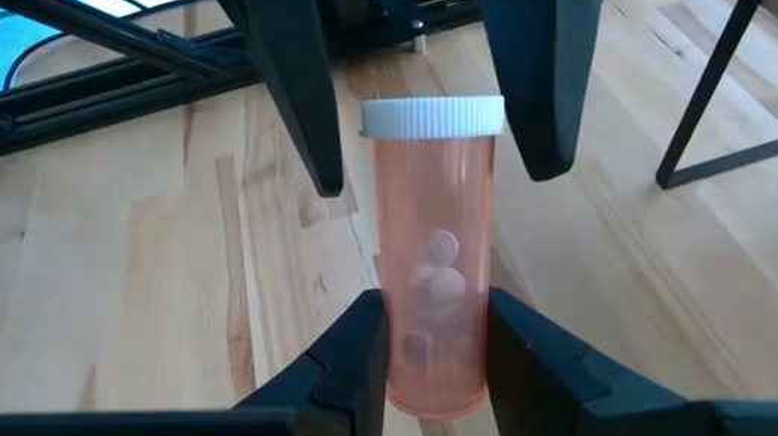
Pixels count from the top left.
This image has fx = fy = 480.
the white cap near (456,116) estimated length: 3 centimetres
